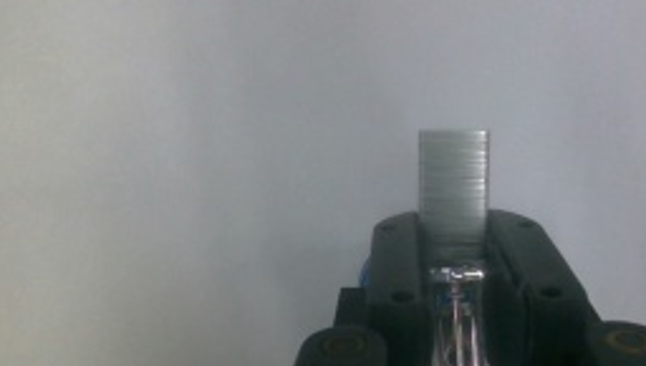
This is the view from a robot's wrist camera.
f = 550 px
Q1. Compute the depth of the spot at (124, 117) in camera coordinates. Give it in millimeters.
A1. About 190 millimeters from the camera.

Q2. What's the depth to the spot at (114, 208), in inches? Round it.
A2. It's about 7 inches away.

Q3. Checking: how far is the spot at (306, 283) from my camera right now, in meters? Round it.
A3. Maybe 0.17 meters.

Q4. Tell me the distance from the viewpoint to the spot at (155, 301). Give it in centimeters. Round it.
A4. 18 centimeters.

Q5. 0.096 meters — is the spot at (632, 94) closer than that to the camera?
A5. nope

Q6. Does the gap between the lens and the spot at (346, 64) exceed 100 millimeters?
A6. yep

